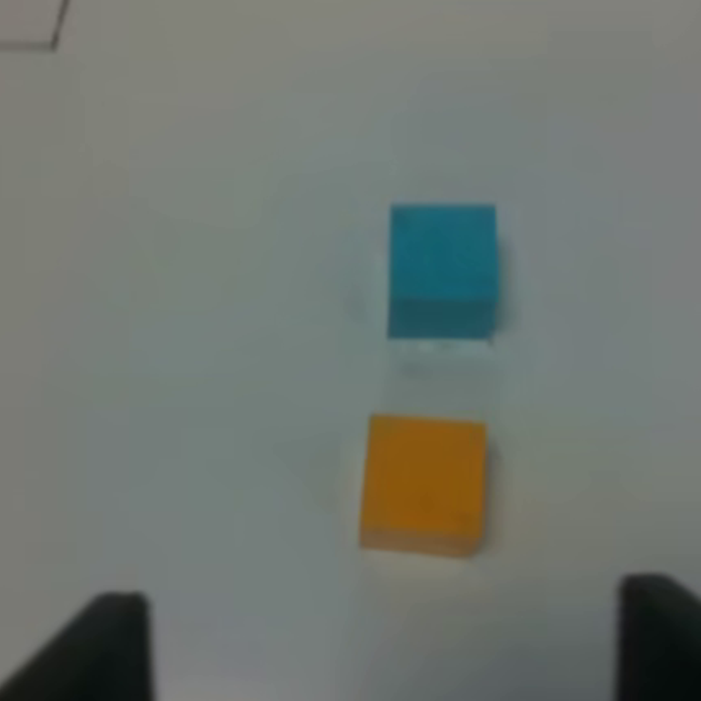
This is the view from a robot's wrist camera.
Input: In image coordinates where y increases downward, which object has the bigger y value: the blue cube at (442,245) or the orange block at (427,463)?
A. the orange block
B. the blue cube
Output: A
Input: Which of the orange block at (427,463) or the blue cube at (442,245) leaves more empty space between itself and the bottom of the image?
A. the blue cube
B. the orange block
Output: A
